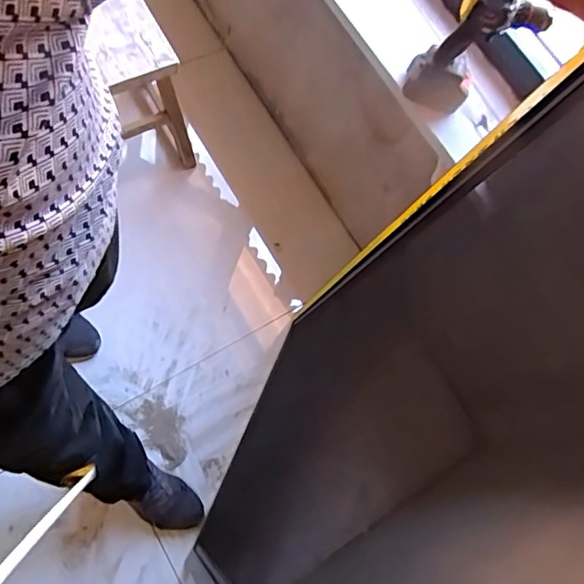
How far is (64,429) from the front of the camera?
2.155 ft

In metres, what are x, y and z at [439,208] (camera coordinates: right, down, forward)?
(0.214, -0.123, 0.813)

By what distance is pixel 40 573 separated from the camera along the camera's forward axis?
43.93 inches

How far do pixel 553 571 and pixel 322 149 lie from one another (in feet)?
3.271

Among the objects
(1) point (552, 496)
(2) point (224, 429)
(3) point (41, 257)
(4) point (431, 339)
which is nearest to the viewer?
(3) point (41, 257)

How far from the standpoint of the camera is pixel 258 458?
48.99 inches

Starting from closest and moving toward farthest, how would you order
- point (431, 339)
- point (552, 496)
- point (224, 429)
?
point (552, 496)
point (224, 429)
point (431, 339)

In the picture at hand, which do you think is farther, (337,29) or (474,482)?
(337,29)

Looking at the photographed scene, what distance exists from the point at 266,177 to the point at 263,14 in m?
0.400

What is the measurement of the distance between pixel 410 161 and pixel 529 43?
0.990ft

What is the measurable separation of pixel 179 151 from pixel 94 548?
0.938 m

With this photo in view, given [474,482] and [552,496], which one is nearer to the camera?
[552,496]

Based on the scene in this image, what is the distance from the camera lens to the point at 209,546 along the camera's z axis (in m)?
1.170

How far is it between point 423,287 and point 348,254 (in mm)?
235

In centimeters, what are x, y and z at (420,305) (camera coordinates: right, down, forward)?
(34.9, 3.6, 153.9)

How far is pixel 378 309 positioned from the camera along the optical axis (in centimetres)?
132.1

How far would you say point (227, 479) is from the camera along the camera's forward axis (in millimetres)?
1237

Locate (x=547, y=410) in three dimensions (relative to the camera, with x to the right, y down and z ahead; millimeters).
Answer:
(565, 260, 1274)

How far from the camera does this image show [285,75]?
4.488 ft

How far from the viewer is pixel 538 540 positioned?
82.4 cm

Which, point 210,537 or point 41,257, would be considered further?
point 210,537

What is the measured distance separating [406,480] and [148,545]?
552 millimetres

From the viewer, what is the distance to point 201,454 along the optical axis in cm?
124.3
